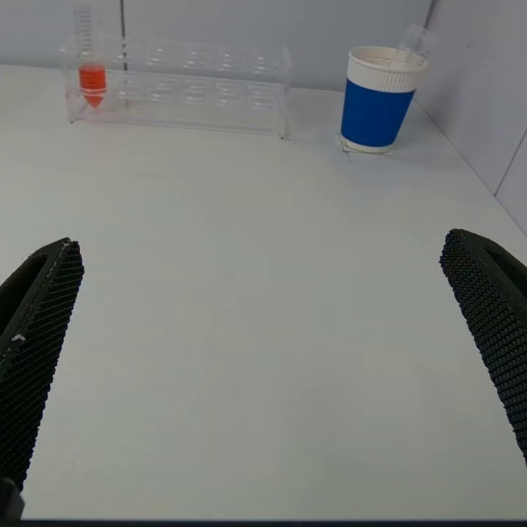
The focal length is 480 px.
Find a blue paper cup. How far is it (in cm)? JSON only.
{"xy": [379, 85], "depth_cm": 45.7}
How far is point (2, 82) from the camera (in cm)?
59.9
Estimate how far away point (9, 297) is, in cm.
10.1
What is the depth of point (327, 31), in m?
0.629
